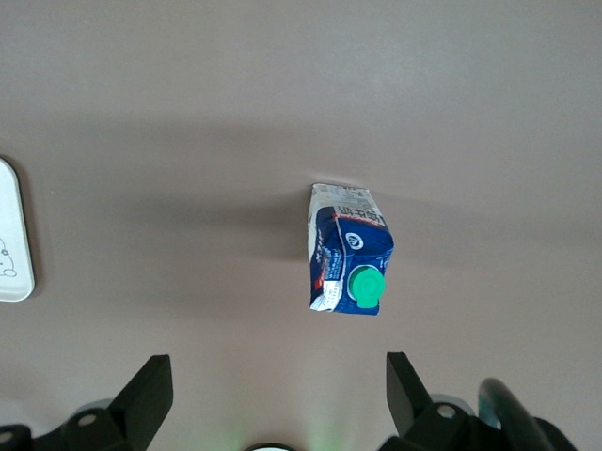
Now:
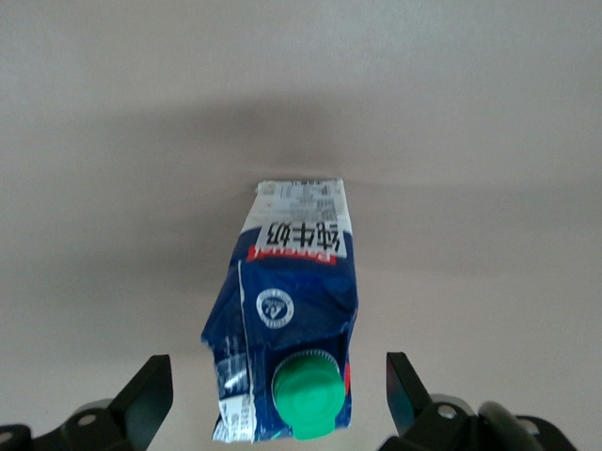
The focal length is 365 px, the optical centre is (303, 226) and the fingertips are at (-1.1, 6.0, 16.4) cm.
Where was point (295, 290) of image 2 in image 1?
[362, 235]
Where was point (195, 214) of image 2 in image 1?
[266, 199]
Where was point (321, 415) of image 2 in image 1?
[371, 296]
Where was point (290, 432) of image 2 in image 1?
[355, 303]
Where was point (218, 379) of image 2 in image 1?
[326, 269]
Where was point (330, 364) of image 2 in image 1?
[378, 272]
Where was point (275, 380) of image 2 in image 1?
[352, 275]
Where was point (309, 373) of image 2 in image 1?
[369, 273]
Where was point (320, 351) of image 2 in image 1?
[373, 266]
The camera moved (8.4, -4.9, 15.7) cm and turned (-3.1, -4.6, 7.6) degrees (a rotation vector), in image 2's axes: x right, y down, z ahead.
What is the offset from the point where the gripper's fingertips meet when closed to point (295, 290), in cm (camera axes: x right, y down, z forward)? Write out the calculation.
Match in image 1: (362, 235)
Lens distortion: small
Without the rotation = (362, 235) rotated by (3.1, 4.6, -7.6) degrees = (392, 205)
Parallax in x = 392 - 295 = 97 px
Pixels from centre = 392 - 303 = 89 px
Depth = (focal length × move right - pixels from centre × move ahead) / parallax = (365 × 8.4 - 89 × 15.7) / 97 = (3066 - 1397.3) / 97 = 1668.7 / 97 = 17.2 cm
Right of the camera = (x - centre x) × depth / focal length = (295 - 303) × 17.2 / 365 = -0.4 cm
Down from the camera = (y - centre y) × depth / focal length = (290 - 226) × 17.2 / 365 = 3.0 cm
Offset = (right, down, depth) - fingertips = (-0.4, 3.0, 17.2) - (-1.1, 6.0, 16.4) = (0.7, -3.0, 0.8) cm
If I closed now, would that point be between the fingertips? no
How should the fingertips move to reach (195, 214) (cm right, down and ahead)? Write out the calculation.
Match in image 1: (266, 199)
Lens distortion: small
Without the rotation = (266, 199) rotated by (3.1, 4.6, -7.6) degrees = (291, 182)
Parallax in x = 291 - 195 = 96 px
Pixels from centre = 291 - 303 = -12 px
Depth = (focal length × move right - pixels from centre × move ahead) / parallax = (365 × 8.4 - (-12) × 15.7) / 96 = (3066 - (-188.4)) / 96 = 3254.4 / 96 = 33.9 cm
Right of the camera = (x - centre x) × depth / focal length = (195 - 303) × 33.9 / 365 = -10.0 cm
Down from the camera = (y - centre y) × depth / focal length = (214 - 226) × 33.9 / 365 = -1.1 cm
Offset = (right, down, depth) - fingertips = (-10.0, -1.1, 33.9) - (-1.1, 6.0, 16.4) = (-8.9, -7.1, 17.5) cm
If I closed now, would that point be between the fingertips? no
